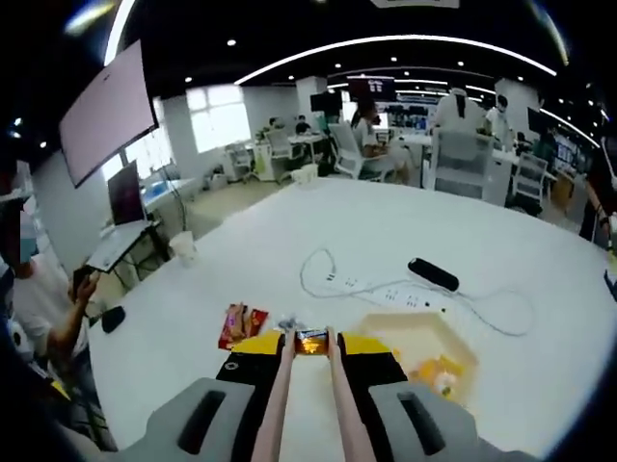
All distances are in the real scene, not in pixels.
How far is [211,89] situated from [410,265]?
556.1 cm

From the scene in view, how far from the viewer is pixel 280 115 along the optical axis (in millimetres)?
5211

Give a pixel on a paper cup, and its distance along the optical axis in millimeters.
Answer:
(181,247), 473 millimeters

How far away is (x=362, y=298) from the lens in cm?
34.9

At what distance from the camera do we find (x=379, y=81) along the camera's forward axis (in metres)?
1.84

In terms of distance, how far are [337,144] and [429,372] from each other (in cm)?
203.1

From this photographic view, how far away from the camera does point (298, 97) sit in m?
5.50

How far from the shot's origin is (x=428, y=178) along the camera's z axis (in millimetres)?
1259

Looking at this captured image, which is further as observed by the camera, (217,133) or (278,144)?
(217,133)

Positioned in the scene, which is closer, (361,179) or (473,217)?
(473,217)

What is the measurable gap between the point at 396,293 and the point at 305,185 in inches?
27.48

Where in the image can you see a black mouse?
[113,319]

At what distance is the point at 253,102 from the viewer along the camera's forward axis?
14.824 feet

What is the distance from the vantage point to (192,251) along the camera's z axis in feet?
1.65

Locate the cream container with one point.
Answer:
(416, 337)

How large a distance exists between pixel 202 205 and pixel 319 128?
264.6 centimetres

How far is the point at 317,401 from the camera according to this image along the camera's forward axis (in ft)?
0.68

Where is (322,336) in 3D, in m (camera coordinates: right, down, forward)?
(0.006, 0.057, 0.110)

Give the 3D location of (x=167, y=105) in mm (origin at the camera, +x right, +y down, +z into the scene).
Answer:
(-3171, -2934, 2910)

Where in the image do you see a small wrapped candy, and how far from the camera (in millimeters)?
(312, 339), 110 millimeters

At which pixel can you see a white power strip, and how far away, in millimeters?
[384, 290], 357 millimeters

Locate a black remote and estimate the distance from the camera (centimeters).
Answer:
(433, 273), 34.9 centimeters

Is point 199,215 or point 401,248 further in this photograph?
point 199,215
